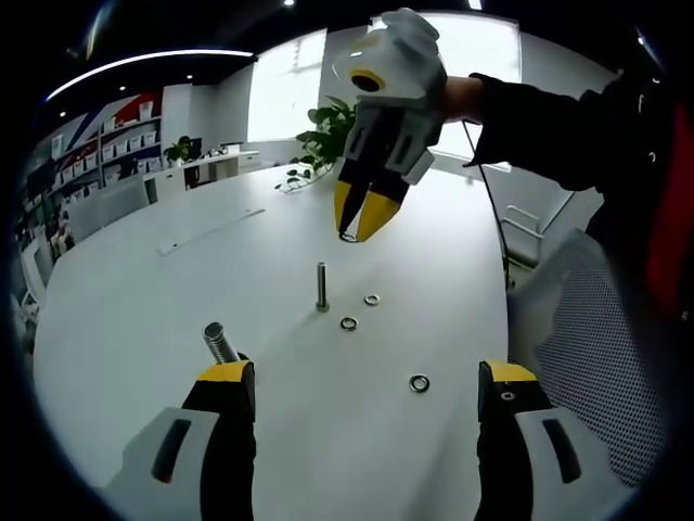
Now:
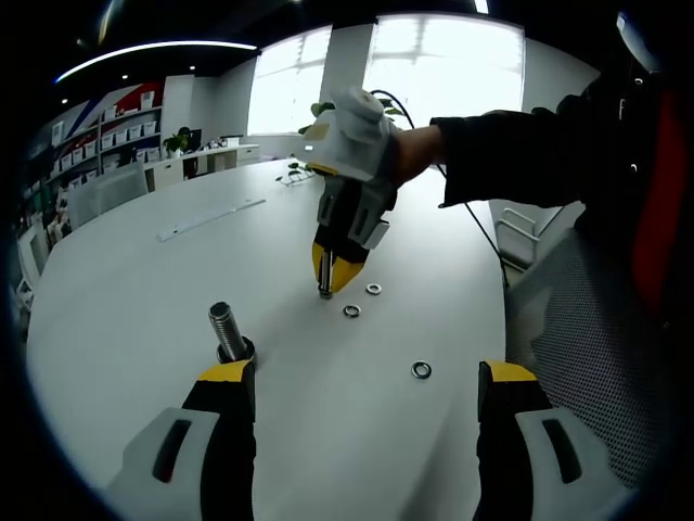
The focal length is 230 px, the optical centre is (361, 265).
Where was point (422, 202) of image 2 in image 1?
[423, 203]
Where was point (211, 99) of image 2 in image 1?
[210, 107]
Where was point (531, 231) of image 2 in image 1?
[535, 229]
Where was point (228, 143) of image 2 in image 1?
[228, 151]
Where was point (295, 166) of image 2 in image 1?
[294, 173]
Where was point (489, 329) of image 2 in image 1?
[492, 335]
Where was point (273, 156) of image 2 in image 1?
[275, 162]
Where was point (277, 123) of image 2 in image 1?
[276, 129]
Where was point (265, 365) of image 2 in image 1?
[261, 383]
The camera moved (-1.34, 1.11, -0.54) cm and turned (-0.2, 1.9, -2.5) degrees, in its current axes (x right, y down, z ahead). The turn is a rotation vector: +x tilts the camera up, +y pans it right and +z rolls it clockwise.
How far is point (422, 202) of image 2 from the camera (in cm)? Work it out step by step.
Same point in image 1: (423, 203)
Lens distortion: small
With the camera's turn undone = (423, 203) rotated by (0.2, -1.9, 2.5) degrees = (418, 205)
Shift in x = 418 - 422 = -4 px, too small to triangulate
Depth by eye: about 71.7 cm
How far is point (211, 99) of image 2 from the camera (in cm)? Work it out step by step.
Same point in image 1: (210, 107)
Lens distortion: too large to triangulate
Depth by eye: about 354.3 cm
